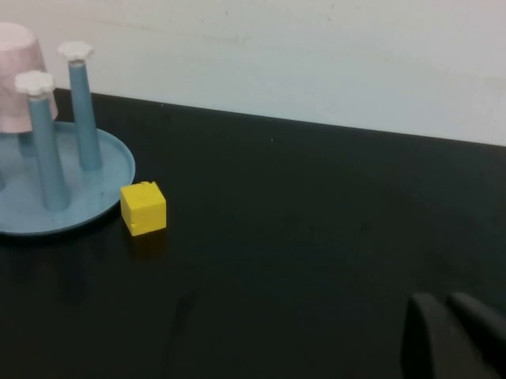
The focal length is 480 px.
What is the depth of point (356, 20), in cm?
43.4
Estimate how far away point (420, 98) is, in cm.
47.6
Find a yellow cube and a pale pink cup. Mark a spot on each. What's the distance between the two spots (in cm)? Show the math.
Yellow cube: pixel (143, 201), depth: about 33.7 cm
Pale pink cup: pixel (20, 47), depth: about 31.1 cm
Offset in the image plane: about 12.4 cm
Depth offset = 33.7 - 31.1 = 2.6 cm
Straight-line distance = sqrt(offset in the image plane^2 + depth offset^2) = sqrt(12.4^2 + 2.6^2) = 12.7 cm
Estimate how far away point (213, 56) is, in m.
0.46
